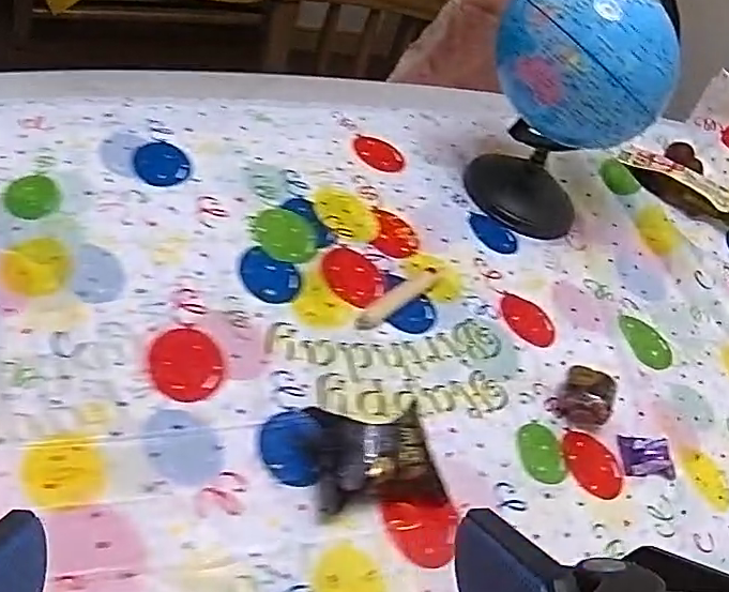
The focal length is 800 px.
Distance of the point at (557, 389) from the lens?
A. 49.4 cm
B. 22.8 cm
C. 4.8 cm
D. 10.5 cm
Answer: A.
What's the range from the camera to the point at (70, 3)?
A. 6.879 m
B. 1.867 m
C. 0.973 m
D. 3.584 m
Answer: B.
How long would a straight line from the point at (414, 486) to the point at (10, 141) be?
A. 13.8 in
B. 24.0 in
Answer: A.
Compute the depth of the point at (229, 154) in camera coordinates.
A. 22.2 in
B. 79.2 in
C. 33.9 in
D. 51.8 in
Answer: A.
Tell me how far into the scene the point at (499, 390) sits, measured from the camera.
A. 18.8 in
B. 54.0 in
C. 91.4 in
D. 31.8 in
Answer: A.
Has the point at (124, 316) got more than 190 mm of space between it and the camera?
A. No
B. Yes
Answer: B.
